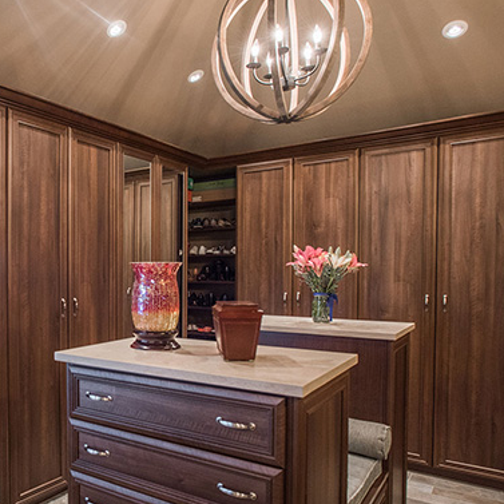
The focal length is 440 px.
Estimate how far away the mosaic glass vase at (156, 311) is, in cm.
160.3
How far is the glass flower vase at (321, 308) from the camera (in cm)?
255.1
